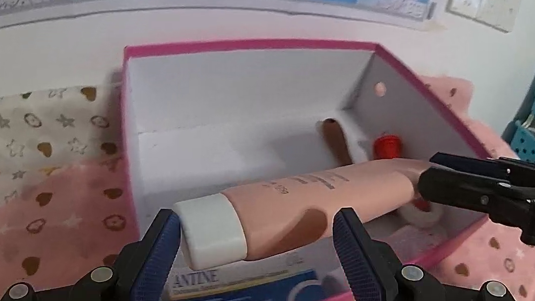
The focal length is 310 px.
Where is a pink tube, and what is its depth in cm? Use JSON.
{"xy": [296, 208], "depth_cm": 12.6}
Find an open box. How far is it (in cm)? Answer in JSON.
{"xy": [252, 44], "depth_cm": 29.1}
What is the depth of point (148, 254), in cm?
8.4
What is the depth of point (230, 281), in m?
0.197
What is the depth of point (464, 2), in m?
0.372
